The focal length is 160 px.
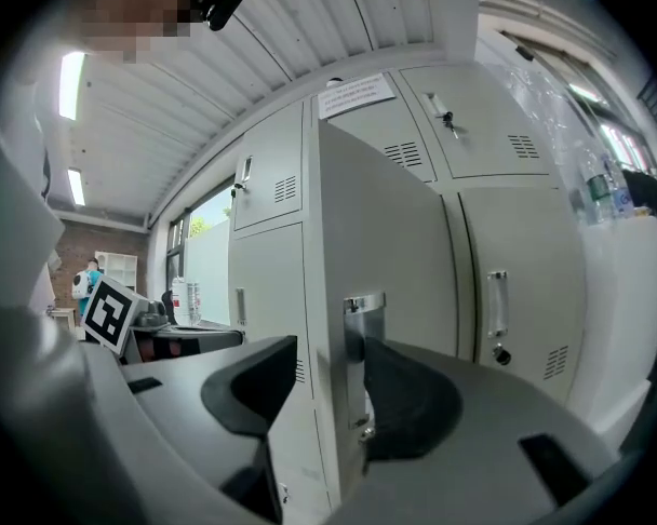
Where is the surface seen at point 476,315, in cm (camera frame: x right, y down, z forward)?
(24.6, 9.1, 21.1)

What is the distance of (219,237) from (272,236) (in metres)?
1.780

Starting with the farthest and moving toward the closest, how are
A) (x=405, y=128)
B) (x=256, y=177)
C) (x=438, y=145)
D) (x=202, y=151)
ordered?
(x=202, y=151) > (x=256, y=177) > (x=405, y=128) > (x=438, y=145)

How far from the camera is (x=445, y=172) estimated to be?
24.4 cm

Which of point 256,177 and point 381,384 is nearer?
point 381,384

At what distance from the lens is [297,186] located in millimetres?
378

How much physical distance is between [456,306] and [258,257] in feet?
1.463

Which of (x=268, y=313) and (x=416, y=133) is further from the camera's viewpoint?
(x=268, y=313)

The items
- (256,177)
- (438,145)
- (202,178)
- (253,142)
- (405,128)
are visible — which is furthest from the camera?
(202,178)

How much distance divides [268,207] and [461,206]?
0.440 meters

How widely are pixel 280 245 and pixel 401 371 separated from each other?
0.364m

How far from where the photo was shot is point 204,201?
200.1cm

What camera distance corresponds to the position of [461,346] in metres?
0.212

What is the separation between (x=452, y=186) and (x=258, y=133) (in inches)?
25.27

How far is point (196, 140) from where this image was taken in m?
1.332

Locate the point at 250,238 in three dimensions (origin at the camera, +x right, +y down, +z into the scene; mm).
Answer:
(-222, -68, 434)

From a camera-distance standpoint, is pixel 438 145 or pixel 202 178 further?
pixel 202 178

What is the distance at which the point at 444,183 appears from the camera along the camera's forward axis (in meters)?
0.245

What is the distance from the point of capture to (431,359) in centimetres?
6.1

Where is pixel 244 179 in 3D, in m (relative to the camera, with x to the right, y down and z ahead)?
(-0.281, -0.276, 0.476)

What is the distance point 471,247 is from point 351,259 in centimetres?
25.3

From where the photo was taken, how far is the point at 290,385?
0.086 m

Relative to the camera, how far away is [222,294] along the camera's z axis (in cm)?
164.0
